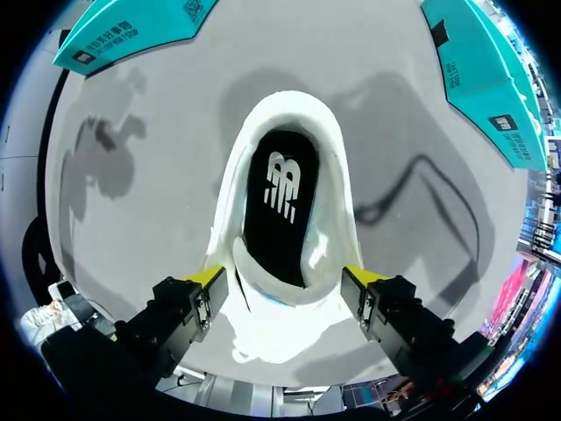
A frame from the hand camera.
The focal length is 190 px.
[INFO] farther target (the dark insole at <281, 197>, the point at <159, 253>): the point at <159, 253>
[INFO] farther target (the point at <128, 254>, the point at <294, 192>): the point at <128, 254>
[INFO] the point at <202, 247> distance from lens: 20.8 cm
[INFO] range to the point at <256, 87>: 18.2 cm
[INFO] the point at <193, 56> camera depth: 17.3 cm
